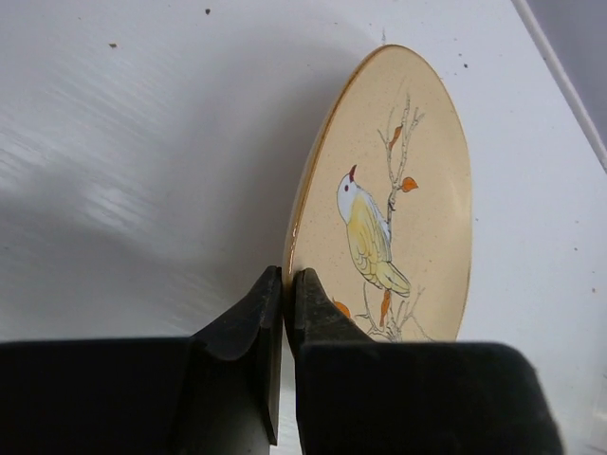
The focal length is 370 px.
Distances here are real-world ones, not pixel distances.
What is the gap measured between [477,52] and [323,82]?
0.157 meters

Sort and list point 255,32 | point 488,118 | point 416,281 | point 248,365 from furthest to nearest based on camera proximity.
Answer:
point 488,118 > point 416,281 > point 255,32 > point 248,365

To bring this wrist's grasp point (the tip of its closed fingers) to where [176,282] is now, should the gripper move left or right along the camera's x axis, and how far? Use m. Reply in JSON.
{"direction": "left", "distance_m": 0.051}

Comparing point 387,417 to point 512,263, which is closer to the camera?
point 387,417

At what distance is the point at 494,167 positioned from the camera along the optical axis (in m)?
0.306

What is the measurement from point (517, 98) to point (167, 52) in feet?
0.975

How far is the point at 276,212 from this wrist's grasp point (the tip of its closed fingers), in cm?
5.0

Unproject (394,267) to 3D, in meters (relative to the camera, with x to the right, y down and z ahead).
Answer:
(0.050, 0.020, 0.213)

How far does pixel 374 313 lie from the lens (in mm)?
201

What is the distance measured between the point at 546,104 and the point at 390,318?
0.948 feet

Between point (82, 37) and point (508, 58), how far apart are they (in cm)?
31.5

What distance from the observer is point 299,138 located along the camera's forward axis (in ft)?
0.640

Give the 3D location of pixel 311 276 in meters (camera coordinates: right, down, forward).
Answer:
(0.002, 0.015, 0.130)

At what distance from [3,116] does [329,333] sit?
0.134m

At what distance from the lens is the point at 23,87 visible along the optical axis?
0.423 feet

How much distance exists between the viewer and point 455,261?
25.9 centimetres

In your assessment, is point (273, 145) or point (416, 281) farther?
point (416, 281)

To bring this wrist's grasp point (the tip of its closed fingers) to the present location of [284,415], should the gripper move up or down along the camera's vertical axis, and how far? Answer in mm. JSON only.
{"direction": "down", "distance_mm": 83}

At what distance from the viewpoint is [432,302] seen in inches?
9.47

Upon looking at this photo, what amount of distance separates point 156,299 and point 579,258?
1.508ft

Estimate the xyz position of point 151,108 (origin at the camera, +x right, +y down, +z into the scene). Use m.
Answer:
(-0.064, -0.052, 0.153)

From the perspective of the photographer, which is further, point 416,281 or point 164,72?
point 416,281

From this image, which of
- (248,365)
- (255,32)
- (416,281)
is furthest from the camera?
(416,281)

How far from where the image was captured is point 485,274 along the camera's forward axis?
1.007ft

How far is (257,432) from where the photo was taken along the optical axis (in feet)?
0.269

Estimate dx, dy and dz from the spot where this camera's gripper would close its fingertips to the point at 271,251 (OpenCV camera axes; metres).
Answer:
(-0.012, -0.007, 0.040)

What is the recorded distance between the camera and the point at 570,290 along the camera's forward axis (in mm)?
412
